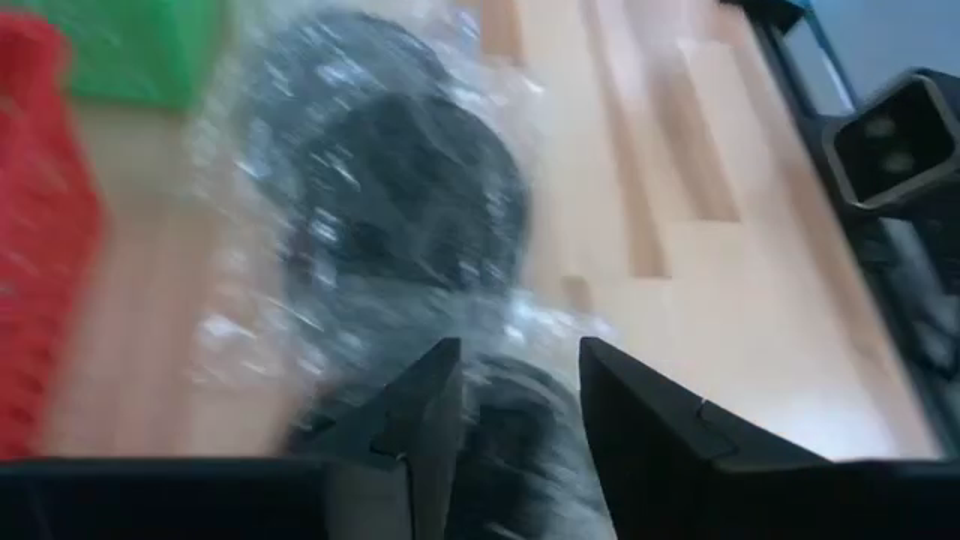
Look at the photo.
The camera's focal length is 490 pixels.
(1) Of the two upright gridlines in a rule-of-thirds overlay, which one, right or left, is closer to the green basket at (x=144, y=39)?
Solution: Left
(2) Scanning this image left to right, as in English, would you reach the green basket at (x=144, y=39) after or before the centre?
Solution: Before
